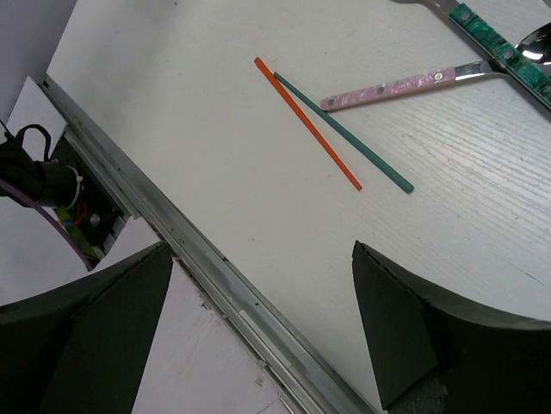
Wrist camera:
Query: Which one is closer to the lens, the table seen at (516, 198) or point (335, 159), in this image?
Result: The table seen at (516, 198).
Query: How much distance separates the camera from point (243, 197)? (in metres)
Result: 0.360 metres.
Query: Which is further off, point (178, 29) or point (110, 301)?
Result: Point (178, 29).
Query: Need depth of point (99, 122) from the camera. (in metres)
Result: 0.511 metres.
